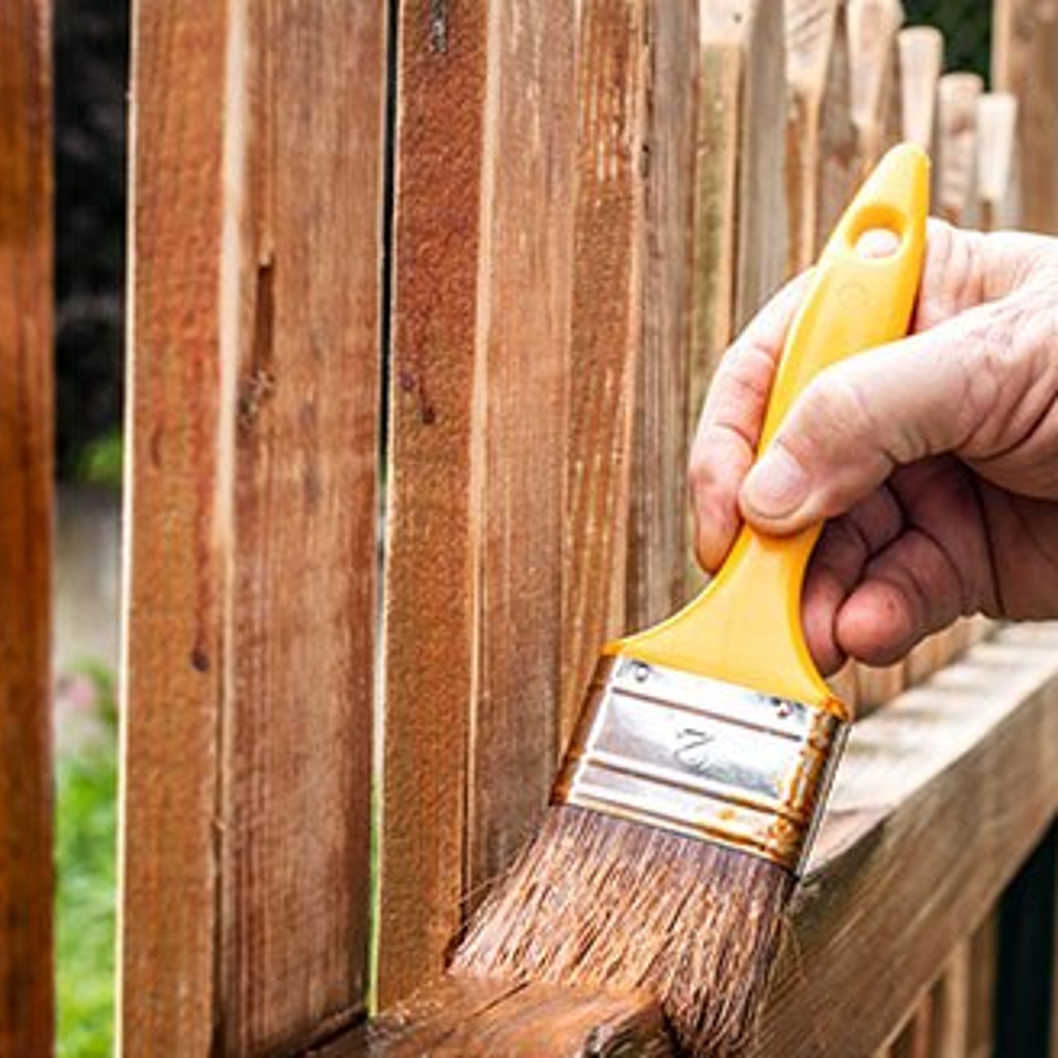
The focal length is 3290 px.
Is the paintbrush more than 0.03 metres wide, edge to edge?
yes
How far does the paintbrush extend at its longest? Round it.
~0.17 metres
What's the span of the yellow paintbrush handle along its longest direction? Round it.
~0.12 metres
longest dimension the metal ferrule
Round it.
~0.05 metres
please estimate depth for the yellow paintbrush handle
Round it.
~0.70 metres
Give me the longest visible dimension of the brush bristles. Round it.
~0.05 metres
